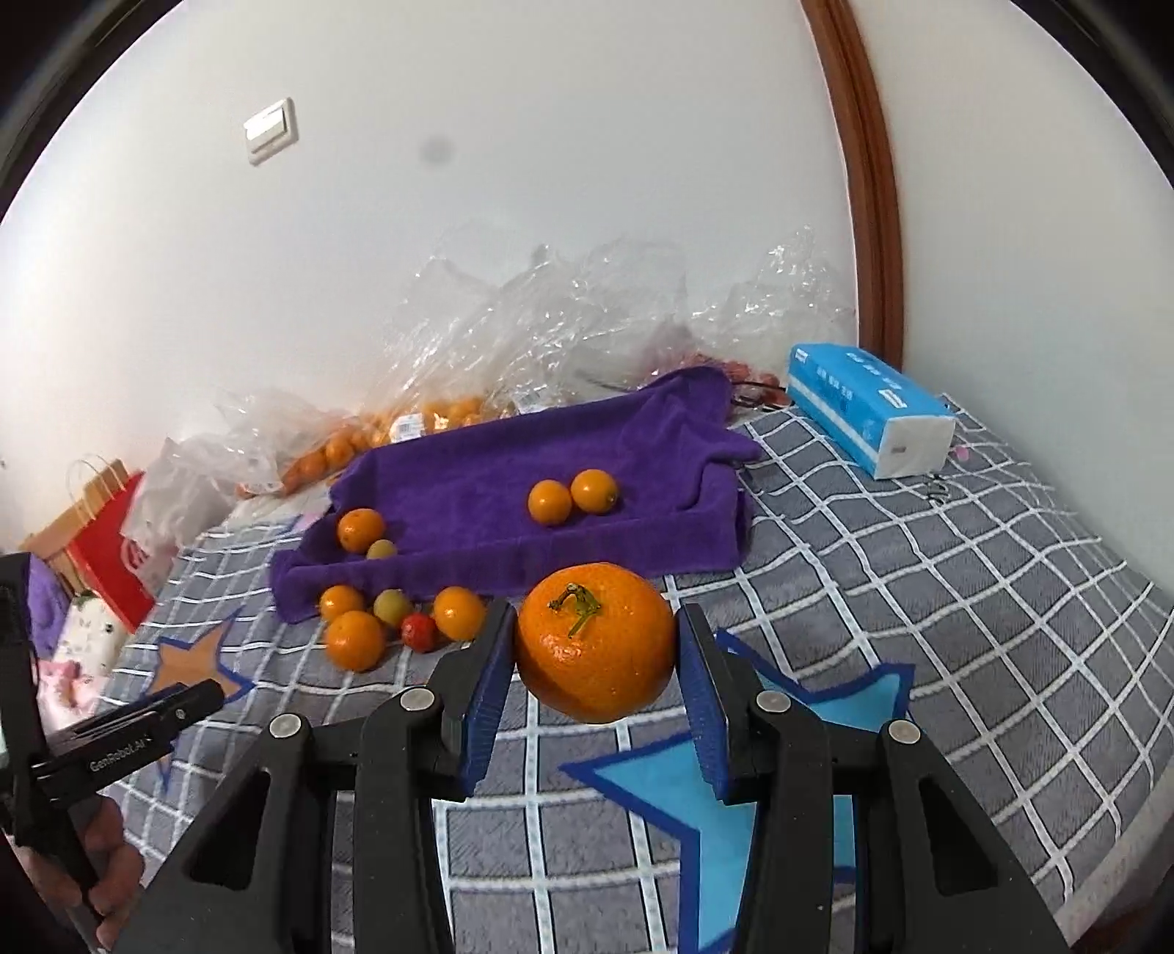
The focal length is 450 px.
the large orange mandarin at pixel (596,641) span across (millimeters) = 38
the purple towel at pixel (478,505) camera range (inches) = 15
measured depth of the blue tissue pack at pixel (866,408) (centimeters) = 29
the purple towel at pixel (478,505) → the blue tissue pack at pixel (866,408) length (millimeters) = 322
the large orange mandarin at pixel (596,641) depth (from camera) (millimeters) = 97
